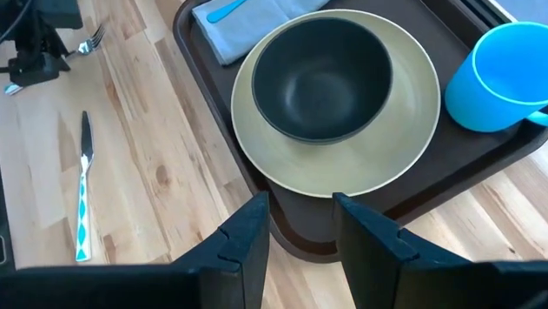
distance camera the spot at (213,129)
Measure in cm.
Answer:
About 40.7 cm
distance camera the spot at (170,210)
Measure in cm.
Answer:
About 38.6 cm
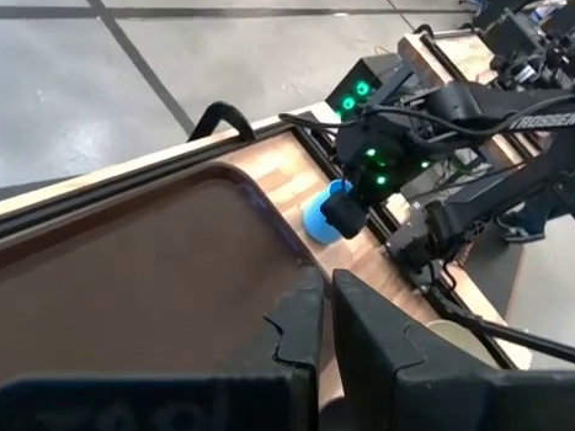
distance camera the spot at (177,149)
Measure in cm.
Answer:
About 64.2 cm
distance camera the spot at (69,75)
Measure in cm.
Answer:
About 169.2 cm
